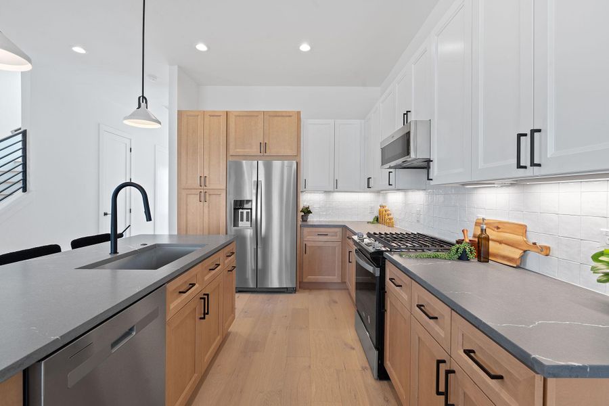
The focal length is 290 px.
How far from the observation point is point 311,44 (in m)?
3.21

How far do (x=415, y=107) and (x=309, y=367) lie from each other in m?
2.20

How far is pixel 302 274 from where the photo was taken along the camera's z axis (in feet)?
13.0

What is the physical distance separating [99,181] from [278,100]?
11.0 ft

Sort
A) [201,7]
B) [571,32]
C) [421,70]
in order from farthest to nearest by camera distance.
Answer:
[201,7]
[421,70]
[571,32]

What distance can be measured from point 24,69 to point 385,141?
250cm

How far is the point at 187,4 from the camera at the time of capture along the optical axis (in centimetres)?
255

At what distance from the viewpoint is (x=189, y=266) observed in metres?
1.56

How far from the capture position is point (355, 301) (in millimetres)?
2818

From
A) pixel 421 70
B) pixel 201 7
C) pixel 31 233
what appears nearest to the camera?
pixel 421 70

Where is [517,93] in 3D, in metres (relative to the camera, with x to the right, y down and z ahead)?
(0.87, -0.45, 1.17)

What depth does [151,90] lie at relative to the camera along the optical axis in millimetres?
4582

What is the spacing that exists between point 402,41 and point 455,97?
1829 millimetres

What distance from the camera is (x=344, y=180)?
13.7 ft

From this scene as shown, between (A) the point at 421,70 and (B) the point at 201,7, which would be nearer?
(A) the point at 421,70

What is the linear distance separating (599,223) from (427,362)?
3.03ft

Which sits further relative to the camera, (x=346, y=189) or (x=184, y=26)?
(x=346, y=189)

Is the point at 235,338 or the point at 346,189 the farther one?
the point at 346,189

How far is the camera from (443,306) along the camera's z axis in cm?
117

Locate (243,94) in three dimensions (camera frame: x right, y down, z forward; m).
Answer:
(-0.94, -1.69, 4.45)

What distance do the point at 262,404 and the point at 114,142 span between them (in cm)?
534

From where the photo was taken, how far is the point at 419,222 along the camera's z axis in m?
3.01

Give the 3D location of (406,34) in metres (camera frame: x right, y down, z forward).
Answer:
(1.05, -1.74, 2.95)
